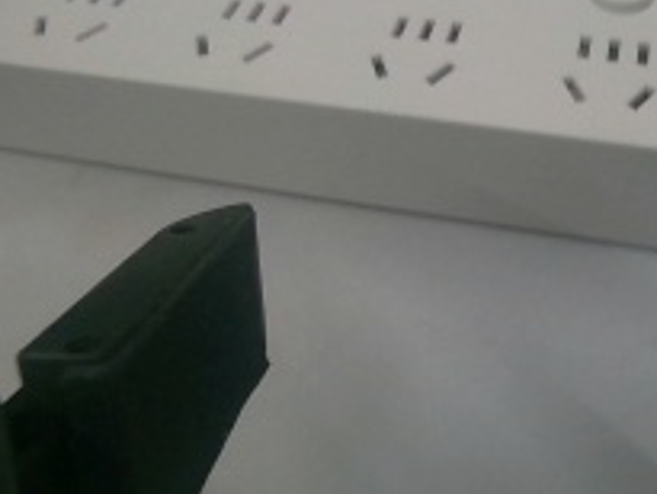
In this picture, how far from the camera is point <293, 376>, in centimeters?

It's about 14.5 centimeters away.

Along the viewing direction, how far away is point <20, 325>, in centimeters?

I'd estimate 16.4 centimeters.

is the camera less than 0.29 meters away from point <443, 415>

yes

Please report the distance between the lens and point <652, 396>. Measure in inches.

5.0 inches.

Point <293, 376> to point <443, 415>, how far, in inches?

~1.2 inches

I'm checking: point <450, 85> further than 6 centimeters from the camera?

yes

